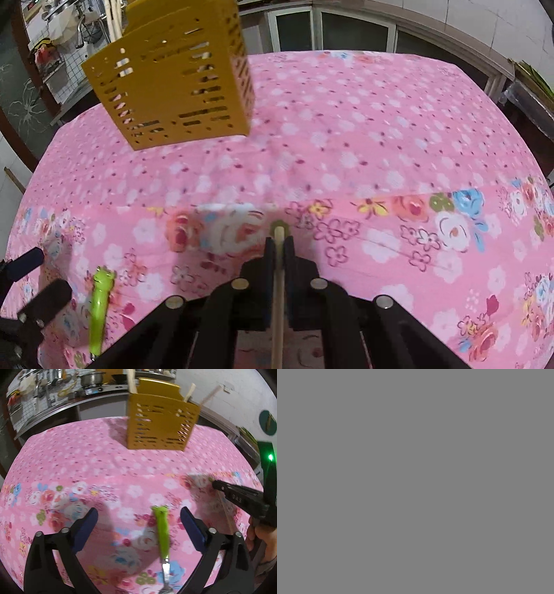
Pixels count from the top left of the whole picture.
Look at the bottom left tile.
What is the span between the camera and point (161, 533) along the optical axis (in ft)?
0.43

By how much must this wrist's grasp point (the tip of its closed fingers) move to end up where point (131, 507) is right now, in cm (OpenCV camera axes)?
(-1.0, 0.8, 2.7)

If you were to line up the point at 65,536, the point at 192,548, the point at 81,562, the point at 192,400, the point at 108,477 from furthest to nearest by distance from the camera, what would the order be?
the point at 192,400
the point at 108,477
the point at 192,548
the point at 81,562
the point at 65,536

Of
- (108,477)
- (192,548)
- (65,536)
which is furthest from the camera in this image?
(108,477)

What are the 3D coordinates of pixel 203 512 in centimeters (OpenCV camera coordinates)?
(11.9, 6.0, 16.1)

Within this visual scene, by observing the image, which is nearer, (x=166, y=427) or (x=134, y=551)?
(x=134, y=551)

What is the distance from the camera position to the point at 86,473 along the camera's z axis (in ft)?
0.61

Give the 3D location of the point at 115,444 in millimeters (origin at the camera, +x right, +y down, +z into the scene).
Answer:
(-55, -85, 243)

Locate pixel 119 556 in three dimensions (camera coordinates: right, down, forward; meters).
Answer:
(-0.025, 0.101, 0.113)

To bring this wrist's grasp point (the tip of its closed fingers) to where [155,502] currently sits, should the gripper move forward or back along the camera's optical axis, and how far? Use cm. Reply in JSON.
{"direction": "forward", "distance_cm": 3.6}

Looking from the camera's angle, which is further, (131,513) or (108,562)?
(131,513)

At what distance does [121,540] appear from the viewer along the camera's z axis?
0.417ft

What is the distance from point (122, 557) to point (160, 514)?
83mm

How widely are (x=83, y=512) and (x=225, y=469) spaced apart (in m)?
0.37

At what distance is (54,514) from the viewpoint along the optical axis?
0.13 meters

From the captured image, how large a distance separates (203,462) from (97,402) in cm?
101.5

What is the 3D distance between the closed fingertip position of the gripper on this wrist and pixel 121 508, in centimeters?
3.7

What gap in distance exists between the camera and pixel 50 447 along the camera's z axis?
0.738 ft

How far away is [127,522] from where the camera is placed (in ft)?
0.47

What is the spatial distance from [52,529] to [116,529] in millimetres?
107

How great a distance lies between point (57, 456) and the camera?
20.4 centimetres

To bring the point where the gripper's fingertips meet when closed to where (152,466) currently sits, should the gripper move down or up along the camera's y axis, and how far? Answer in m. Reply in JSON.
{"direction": "up", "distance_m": 0.060}

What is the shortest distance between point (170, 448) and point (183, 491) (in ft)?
0.39

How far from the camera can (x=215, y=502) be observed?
174mm

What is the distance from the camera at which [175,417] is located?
0.604 feet

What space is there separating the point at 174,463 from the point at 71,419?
1.01 meters

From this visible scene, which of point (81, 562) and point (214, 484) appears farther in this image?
point (214, 484)
